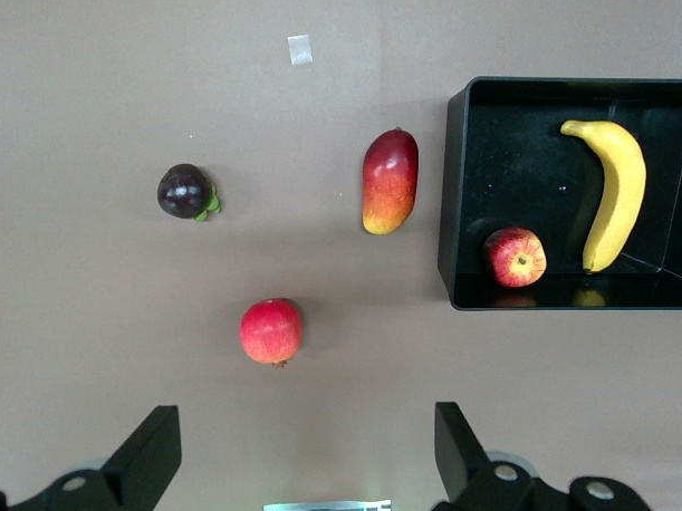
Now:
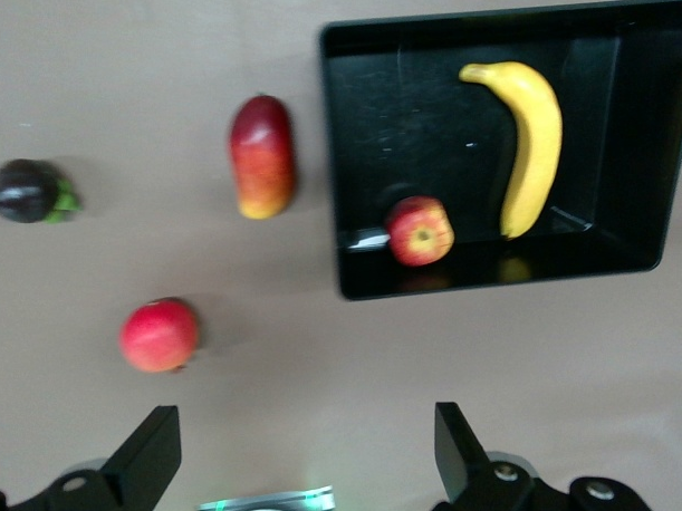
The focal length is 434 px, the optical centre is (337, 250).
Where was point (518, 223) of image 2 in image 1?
[600, 259]
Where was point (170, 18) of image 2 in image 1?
[327, 62]
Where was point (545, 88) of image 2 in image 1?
[634, 145]
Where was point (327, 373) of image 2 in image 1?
[408, 384]
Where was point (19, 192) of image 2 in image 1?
[185, 190]
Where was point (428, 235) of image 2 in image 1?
[526, 260]
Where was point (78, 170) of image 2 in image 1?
[226, 178]
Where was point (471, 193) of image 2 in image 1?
[557, 230]
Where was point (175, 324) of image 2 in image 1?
[290, 321]
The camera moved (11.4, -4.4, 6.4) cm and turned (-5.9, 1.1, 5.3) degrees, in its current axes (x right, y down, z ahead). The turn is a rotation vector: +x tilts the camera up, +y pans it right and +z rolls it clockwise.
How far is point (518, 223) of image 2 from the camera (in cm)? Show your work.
Same point in image 1: (600, 259)
Lens distortion: small
With the camera's turn undone = (600, 259) rotated by (5.9, -1.1, -5.3) degrees = (588, 191)
Parallax in x = 588 - 518 = 70 px
Pixels from centre = 588 - 337 = 251 px
Depth = (focal length × move right - pixels from centre × move ahead) / parallax = (434 × 11.4 - 251 × 6.4) / 70 = (4947.6 - 1606.4) / 70 = 3341.2 / 70 = 47.7 cm
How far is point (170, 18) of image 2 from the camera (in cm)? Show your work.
Same point in image 1: (327, 62)
Lens distortion: small
With the camera's turn undone = (327, 62) rotated by (5.9, -1.1, -5.3) degrees = (298, 8)
Parallax in x = 298 - 170 = 128 px
Pixels from centre = 298 - 337 = -39 px
Depth = (focal length × move right - pixels from centre × move ahead) / parallax = (434 × 11.4 - (-39) × 6.4) / 128 = (4947.6 - (-249.6)) / 128 = 5197.2 / 128 = 40.6 cm
